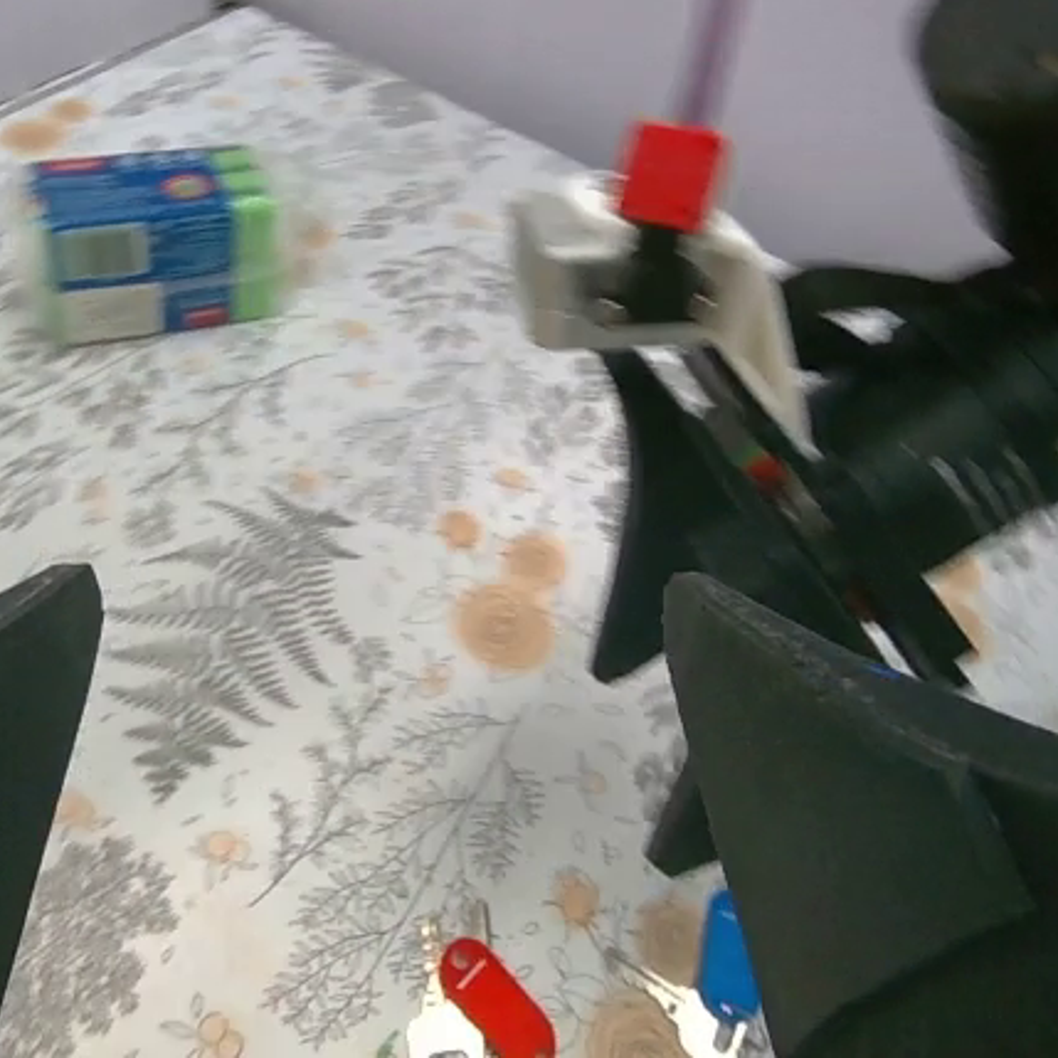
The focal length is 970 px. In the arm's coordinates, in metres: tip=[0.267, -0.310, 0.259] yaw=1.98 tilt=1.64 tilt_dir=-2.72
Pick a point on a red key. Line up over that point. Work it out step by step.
Red key: at (474, 982)
Spot straight below the gripper: (296, 1022)
Error right in the picture ≈ 0.061 m
Error up in the picture ≈ 0.014 m
Picture right, in the arm's axes = (cos(yaw), sin(yaw)) = (cos(1.98), sin(1.98)) = (-0.398, 0.917)
Picture up, in the arm's axes = (-sin(yaw), cos(yaw)) = (-0.917, -0.398)
Move = error right × picture right + error up × picture up = 0.061 × (-0.398, 0.917) + 0.014 × (-0.917, -0.398) = (-0.037, 0.050) m
New position = tip + move = (0.267, -0.310) + (-0.037, 0.050) = (0.230, -0.260) m
Length of the move = √((-0.037)² + 0.050²) = 0.062 m
Lined up already (within 0.02 m)? 0.062 ≥ 0.02, so no
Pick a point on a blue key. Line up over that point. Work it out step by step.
Blue key: at (728, 985)
Spot straight below the gripper: (296, 1022)
Error right in the picture ≈ 0.152 m
Error up in the picture ≈ 0.017 m
Picture right, in the arm's axes = (cos(yaw), sin(yaw)) = (cos(1.98), sin(1.98)) = (-0.398, 0.917)
Picture up, in the arm's axes = (-sin(yaw), cos(yaw)) = (-0.917, -0.398)
Move = error right × picture right + error up × picture up = 0.152 × (-0.398, 0.917) + 0.017 × (-0.917, -0.398) = (-0.076, 0.133) m
New position = tip + move = (0.267, -0.310) + (-0.076, 0.133) = (0.191, -0.177) m
Length of the move = √((-0.076)² + 0.133²) = 0.153 m
Lined up already (within 0.02 m)? 0.153 ≥ 0.02, so no
